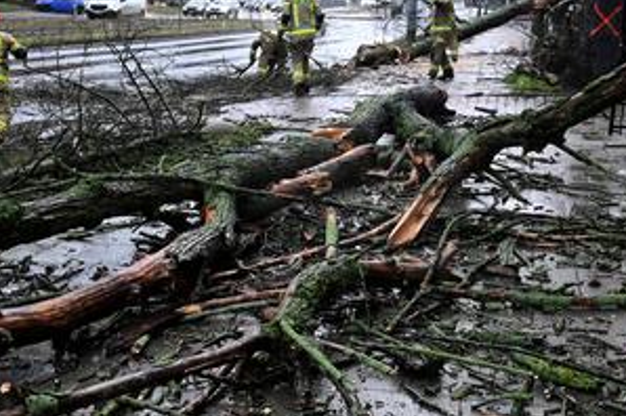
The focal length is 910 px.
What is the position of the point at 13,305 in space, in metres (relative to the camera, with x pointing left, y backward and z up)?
(1.56, -4.70, -0.51)

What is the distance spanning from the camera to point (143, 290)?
4925mm

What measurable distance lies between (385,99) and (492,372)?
18.7 ft

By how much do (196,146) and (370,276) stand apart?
12.9 feet

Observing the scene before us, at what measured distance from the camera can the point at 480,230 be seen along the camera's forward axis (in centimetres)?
693

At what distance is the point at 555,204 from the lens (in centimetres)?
819

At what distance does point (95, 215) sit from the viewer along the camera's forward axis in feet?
19.0

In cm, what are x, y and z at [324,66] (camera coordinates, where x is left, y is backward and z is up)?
(-27, -2239, 346)

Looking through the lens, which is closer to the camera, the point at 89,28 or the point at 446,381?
the point at 446,381

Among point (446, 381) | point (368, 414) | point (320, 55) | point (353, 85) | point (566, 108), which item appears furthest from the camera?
point (320, 55)

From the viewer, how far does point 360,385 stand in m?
4.53

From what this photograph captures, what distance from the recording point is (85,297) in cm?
459

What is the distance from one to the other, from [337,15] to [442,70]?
2241 inches

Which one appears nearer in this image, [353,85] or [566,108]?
[566,108]

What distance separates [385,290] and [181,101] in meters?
6.61

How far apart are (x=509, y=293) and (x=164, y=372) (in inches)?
93.1

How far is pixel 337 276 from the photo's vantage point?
510cm

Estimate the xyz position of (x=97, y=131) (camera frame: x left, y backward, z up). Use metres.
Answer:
(1.97, -8.29, 0.70)

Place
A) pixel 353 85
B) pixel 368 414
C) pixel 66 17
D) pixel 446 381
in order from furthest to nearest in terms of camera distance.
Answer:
pixel 66 17 → pixel 353 85 → pixel 446 381 → pixel 368 414

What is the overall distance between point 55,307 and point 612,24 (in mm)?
13855

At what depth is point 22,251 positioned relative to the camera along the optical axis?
6735 mm

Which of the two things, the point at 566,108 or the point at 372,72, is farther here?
the point at 372,72

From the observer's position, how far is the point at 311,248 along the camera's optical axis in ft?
20.7
